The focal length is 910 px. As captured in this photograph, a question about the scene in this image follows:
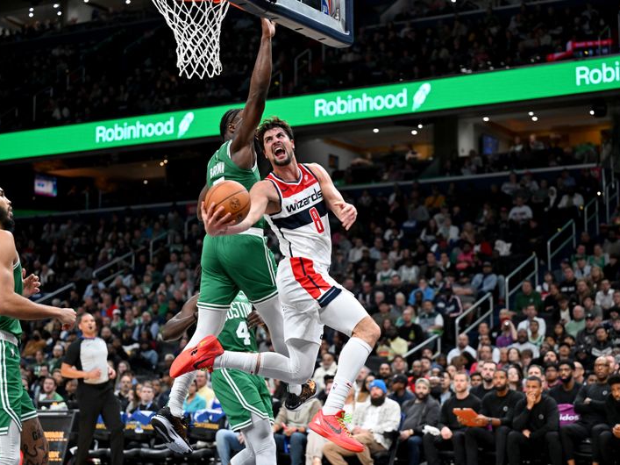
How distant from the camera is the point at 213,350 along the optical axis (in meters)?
6.53

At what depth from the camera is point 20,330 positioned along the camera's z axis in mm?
6495

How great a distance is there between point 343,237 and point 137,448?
365 inches

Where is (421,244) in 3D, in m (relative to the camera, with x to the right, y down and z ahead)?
(2.49, 0.26, 20.43)

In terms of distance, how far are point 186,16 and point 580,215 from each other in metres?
13.7

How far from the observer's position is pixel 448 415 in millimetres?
13119

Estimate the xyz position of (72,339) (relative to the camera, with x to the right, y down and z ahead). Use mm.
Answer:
(-5169, 2337, 19780)

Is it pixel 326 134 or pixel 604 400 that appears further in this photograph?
pixel 326 134

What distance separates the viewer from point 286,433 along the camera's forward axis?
13824 mm

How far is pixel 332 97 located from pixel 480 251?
16.1ft

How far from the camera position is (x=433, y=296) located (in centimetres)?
1839

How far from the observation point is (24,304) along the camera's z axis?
19.5ft

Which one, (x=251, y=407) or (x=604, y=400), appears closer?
(x=251, y=407)

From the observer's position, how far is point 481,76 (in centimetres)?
1987

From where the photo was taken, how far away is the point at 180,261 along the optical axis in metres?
23.7

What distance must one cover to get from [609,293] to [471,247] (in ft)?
14.2

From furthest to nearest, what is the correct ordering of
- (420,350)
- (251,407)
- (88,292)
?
(88,292) → (420,350) → (251,407)

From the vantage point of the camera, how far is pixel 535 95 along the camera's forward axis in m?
19.4

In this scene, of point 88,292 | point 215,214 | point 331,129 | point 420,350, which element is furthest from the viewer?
point 331,129

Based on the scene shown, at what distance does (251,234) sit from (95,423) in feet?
19.0

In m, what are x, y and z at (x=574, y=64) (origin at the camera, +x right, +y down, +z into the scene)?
(5.48, -3.48, 19.00)

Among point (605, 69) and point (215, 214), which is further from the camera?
point (605, 69)

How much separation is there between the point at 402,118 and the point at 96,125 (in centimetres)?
811
